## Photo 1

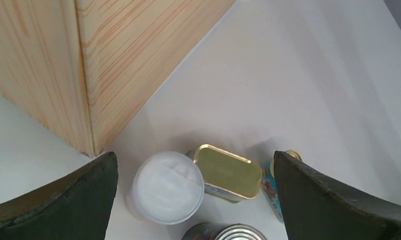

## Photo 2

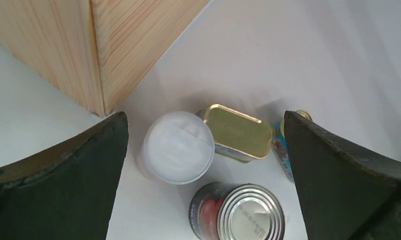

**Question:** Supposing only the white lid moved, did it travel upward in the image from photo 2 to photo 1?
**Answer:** no

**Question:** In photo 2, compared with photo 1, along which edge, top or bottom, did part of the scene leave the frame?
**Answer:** top

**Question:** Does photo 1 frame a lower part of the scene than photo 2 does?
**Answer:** no

